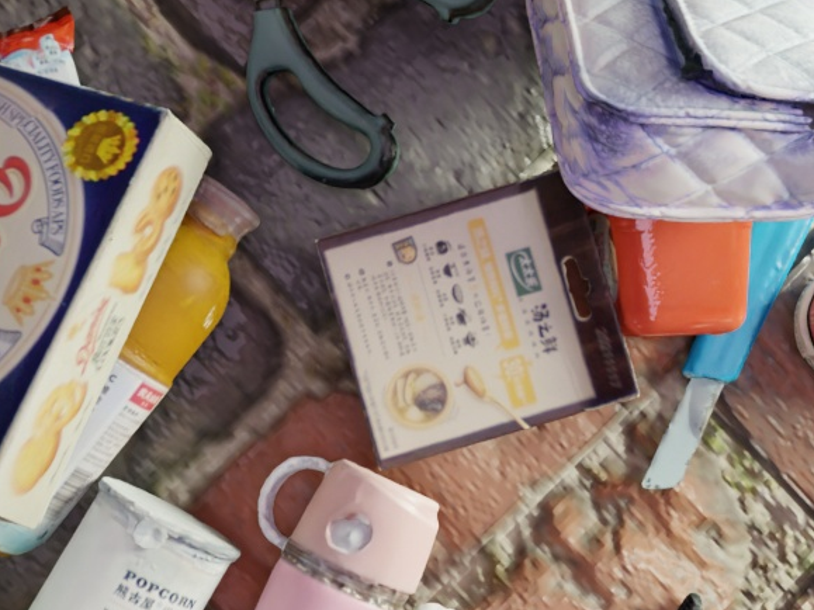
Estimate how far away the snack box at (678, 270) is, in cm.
61.5
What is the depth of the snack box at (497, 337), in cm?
61.0
